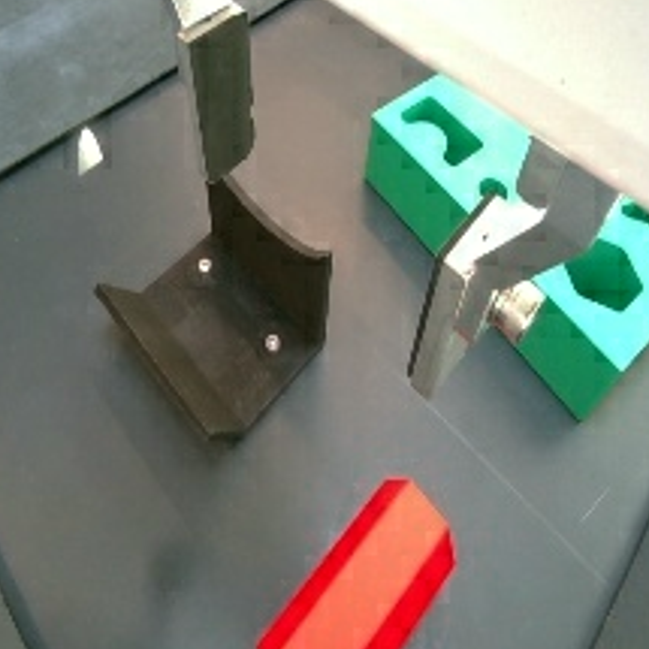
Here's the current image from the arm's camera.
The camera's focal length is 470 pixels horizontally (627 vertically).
point 445,291 vs point 644,535 farther ... point 644,535
the green board located at 569,345 depth ... 32 centimeters
farther from camera (point 49,647 vs point 375,418) ... point 375,418
the fixture located at 221,330 camera range ... 34 centimeters
distance between point 436,140 and the fixture located at 221,330 ... 20 centimeters
depth reading for point 436,140 ... 38 centimeters
